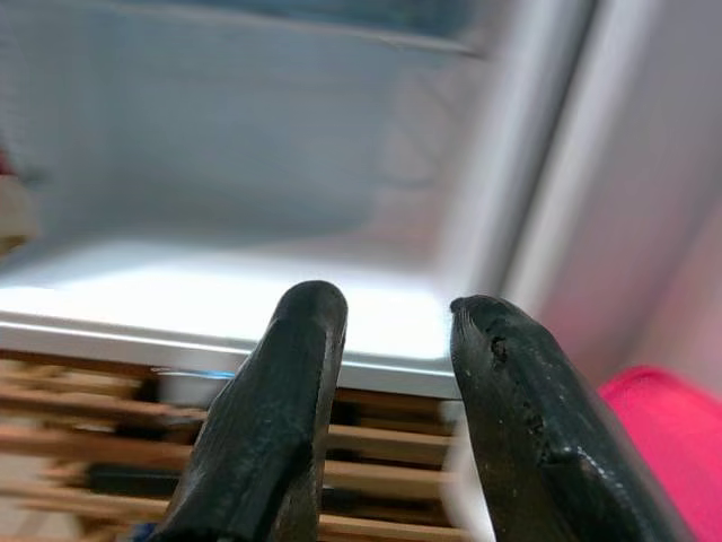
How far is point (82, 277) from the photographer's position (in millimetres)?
383

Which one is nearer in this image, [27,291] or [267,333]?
[267,333]

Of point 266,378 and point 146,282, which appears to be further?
point 146,282

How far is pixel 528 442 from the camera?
0.061m

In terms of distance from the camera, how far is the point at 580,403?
0.061 metres

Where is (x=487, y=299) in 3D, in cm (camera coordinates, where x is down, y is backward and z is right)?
(0.6, -8.6, 2.4)

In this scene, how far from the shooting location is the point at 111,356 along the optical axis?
13.75 inches

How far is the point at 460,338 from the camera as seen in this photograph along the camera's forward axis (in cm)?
8.9

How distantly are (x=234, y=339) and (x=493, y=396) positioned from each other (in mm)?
314

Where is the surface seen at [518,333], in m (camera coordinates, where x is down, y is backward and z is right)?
(0.011, -0.072, 0.025)

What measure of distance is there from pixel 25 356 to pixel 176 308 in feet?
0.389

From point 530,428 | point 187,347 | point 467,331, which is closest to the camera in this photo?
point 530,428

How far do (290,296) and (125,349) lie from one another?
31.8 centimetres

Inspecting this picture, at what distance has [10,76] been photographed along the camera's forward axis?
1.169 feet

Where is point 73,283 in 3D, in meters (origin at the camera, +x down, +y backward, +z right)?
(0.015, -0.374, -0.238)

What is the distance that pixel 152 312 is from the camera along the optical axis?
0.370m

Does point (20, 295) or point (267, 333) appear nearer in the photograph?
point (267, 333)

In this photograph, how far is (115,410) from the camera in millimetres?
352

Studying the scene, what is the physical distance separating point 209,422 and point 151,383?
1.138 ft

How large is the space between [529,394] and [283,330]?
0.123ft

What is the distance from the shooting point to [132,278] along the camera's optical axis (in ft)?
1.297

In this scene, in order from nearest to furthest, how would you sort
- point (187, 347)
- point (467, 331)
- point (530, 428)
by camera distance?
point (530, 428) → point (467, 331) → point (187, 347)

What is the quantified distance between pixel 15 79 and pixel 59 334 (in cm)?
20.5
